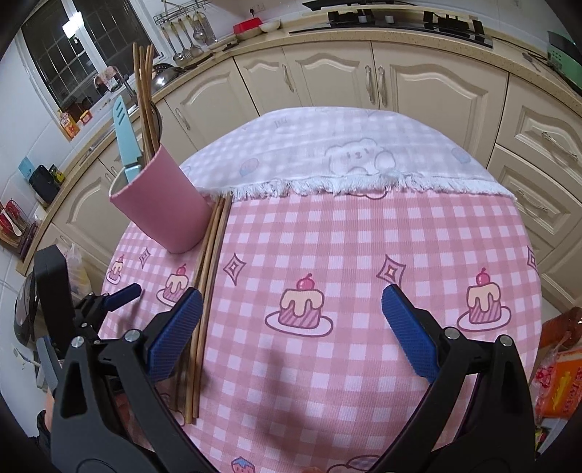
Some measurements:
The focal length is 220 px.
> Depth to the loose chopsticks located at column 209, row 276, please. Measure in mm.
213
> What's the camera's distance to the white fringed cloth located at column 346, row 156, in mm?
252
> Along the viewing direction, how far away is point column 162, row 259, in mm?
252
> Judging by depth only, is the cup located at column 163, row 203 nearer to the viewer than point column 309, row 81? Reply YES or NO.
YES.
> point column 406, row 188 vs point column 272, row 41, which is further away
point column 272, row 41
> Estimate the distance from the camera to point column 275, row 271. Measure in mm.
199
> Could you estimate how far point column 131, row 367 is from the camera, in mm?
46
